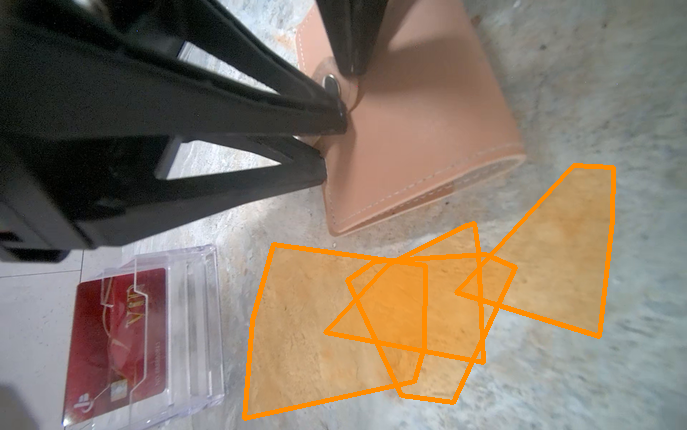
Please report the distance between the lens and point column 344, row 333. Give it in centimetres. 10.2 cm
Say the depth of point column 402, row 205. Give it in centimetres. 8.7 cm
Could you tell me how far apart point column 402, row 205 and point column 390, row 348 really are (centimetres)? 4.9 cm
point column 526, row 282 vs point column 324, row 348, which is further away point column 324, row 348
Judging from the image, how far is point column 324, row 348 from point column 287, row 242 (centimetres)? 5.4 cm
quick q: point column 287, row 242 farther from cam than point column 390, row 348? yes
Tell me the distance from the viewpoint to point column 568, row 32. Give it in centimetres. 6.3 cm
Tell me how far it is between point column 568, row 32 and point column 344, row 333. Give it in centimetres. 11.8 cm
